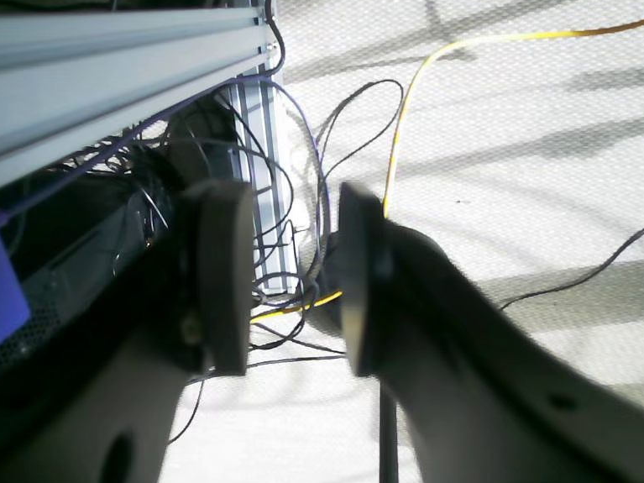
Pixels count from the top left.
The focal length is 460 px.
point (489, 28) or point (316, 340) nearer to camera Looks like point (489, 28).
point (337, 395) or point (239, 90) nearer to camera Looks like point (239, 90).
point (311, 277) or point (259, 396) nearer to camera Looks like point (311, 277).
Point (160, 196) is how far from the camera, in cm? About 66 centimeters.
